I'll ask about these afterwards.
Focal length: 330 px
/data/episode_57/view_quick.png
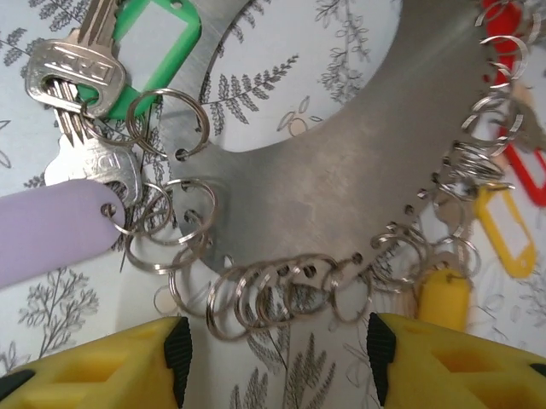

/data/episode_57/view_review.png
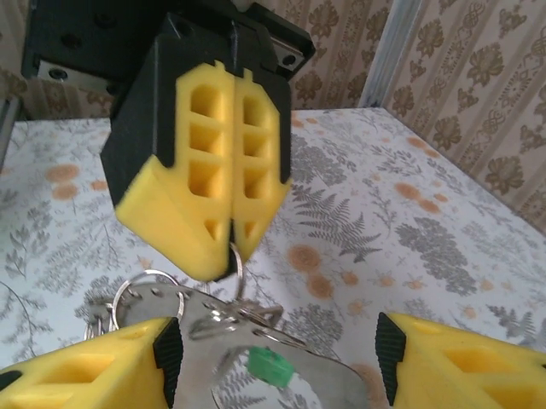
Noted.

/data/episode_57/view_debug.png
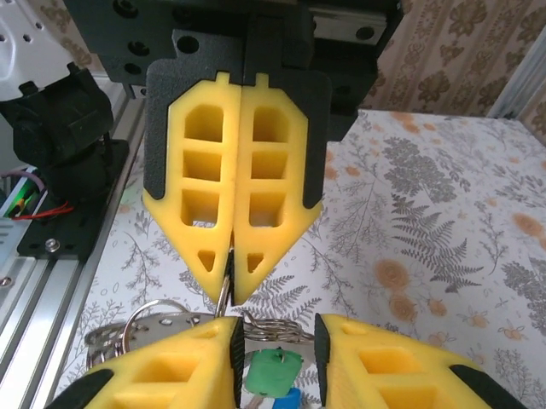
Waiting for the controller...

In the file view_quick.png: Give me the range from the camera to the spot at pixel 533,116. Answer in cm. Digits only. 16.8
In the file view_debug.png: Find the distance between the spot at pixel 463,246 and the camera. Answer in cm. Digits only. 41.8
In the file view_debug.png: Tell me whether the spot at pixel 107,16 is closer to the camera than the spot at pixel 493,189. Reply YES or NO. YES
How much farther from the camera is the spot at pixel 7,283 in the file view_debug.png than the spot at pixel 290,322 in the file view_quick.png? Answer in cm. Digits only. 20.8
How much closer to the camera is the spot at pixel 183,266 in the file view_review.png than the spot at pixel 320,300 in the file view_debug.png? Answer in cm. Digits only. 24.3
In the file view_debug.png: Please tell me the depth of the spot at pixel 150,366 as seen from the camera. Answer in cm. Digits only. 6.7
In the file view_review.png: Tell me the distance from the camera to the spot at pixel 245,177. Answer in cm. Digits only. 11.0
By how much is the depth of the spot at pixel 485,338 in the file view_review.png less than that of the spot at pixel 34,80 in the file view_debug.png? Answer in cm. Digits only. 21.3
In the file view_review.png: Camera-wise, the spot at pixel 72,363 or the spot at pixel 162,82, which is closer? spot at pixel 72,363
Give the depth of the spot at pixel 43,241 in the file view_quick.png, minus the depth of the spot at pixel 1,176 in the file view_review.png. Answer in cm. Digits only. -31.7
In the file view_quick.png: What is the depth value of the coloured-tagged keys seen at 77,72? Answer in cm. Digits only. 9.7
